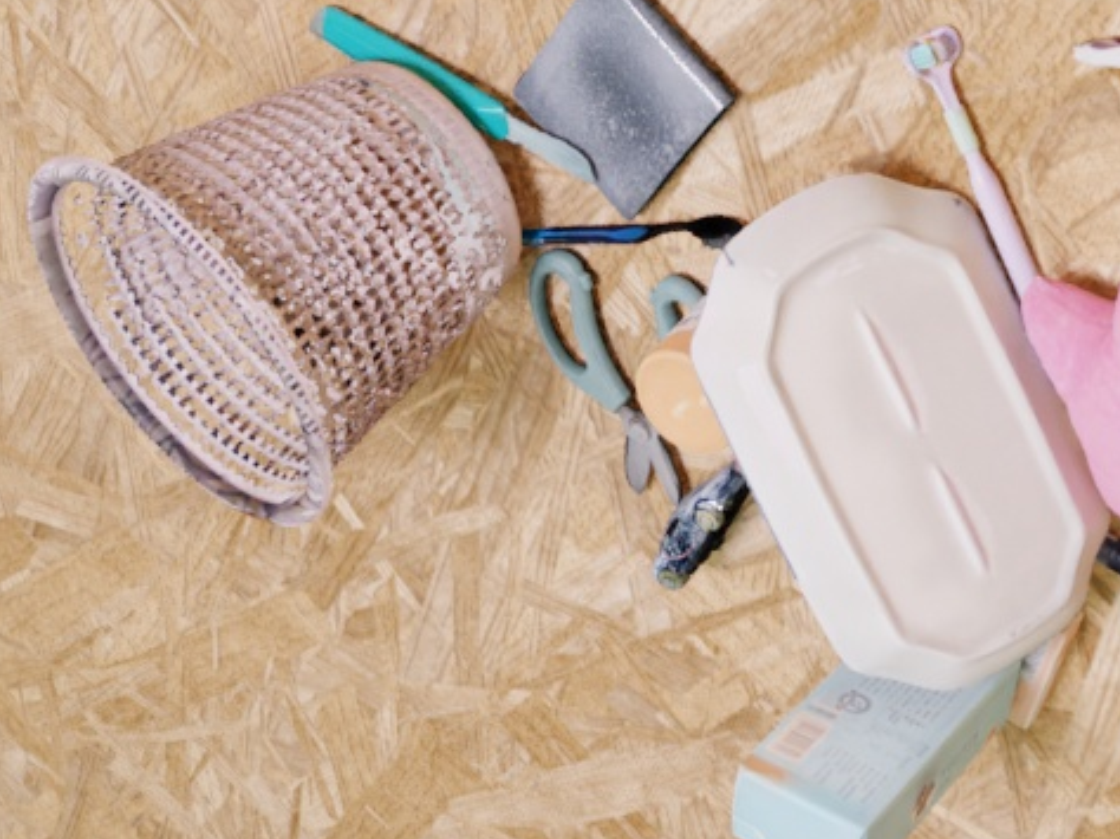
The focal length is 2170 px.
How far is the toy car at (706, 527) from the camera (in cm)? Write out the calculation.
Edges: (736, 464), (666, 589)
Physical span across the view ≈ 8.2 cm
Apparent span = sqrt((736 - 666)^2 + (589 - 464)^2) = 143 px
Distance = focal length * physical span / apparent span = 2170 * 8.2 / 143 = 124.4 cm
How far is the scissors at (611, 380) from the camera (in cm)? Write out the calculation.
Edges: (557, 246), (675, 505)
Physical span across the view ≈ 16.3 cm
Apparent span = sqrt((675 - 557)^2 + (505 - 246)^2) = 285 px
Distance = focal length * physical span / apparent span = 2170 * 16.3 / 285 = 124.1 cm
